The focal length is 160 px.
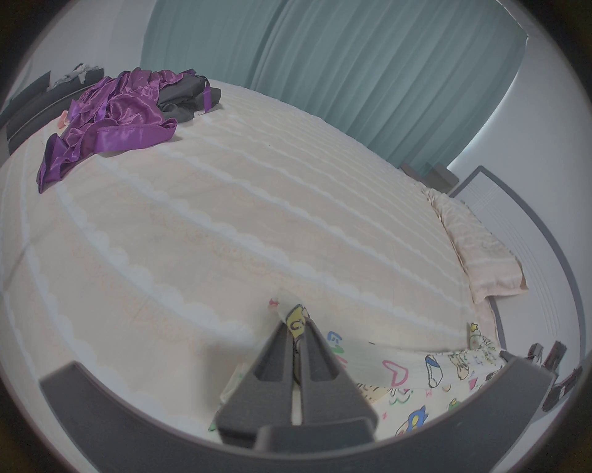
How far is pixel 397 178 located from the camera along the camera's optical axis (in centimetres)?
66.8

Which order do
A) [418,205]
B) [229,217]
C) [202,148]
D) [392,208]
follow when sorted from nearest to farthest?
[229,217] → [202,148] → [392,208] → [418,205]

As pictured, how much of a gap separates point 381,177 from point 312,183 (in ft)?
1.29

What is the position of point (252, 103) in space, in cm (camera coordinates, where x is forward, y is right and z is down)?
(53.4, -17.4, -55.6)

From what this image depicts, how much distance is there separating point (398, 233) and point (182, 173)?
0.38 meters

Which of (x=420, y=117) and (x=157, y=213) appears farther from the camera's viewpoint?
(x=420, y=117)

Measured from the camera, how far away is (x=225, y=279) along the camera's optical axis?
120 mm

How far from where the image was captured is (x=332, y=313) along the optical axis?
13.5 centimetres

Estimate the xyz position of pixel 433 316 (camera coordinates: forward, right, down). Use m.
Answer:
(0.189, 0.225, 0.129)

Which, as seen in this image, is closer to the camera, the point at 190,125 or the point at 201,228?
the point at 201,228

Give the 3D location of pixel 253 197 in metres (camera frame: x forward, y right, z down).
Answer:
(0.188, -0.051, -0.048)

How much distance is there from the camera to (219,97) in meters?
0.34

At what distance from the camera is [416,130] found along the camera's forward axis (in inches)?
36.14

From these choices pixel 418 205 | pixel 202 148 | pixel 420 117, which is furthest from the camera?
pixel 420 117

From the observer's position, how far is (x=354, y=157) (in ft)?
1.71

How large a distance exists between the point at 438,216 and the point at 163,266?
2.990 ft

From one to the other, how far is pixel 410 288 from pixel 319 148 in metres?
0.41

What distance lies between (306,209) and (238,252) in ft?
0.37

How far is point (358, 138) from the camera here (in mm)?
1089

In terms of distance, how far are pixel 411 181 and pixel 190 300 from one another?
1128mm

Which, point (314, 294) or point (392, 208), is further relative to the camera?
point (392, 208)

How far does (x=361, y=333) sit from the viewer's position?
0.13 meters

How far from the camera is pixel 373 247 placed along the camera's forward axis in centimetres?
22.5
